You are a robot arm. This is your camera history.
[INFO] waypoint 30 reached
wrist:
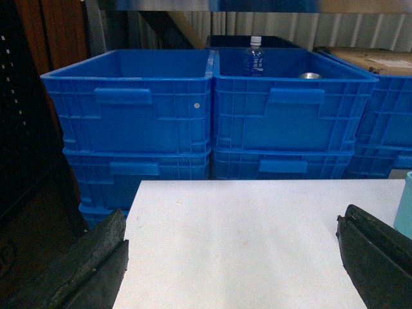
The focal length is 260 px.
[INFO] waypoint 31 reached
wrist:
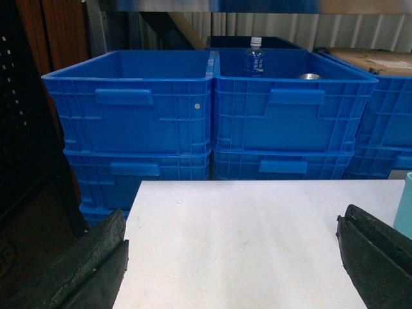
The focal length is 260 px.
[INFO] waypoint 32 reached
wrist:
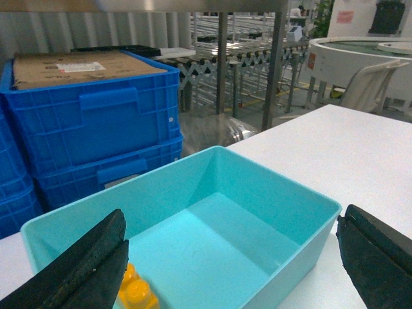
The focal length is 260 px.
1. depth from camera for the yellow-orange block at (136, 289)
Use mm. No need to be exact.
Somewhere near 270 mm.
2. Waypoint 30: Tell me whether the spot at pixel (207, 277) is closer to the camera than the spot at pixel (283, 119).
Yes
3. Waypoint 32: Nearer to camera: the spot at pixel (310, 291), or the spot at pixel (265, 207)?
The spot at pixel (310, 291), by the look of it.
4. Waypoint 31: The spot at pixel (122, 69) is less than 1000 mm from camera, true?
Yes
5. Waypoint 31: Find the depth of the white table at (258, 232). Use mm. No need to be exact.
Close to 426 mm.
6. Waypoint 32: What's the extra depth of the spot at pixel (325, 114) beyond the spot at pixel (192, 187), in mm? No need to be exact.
459 mm farther.
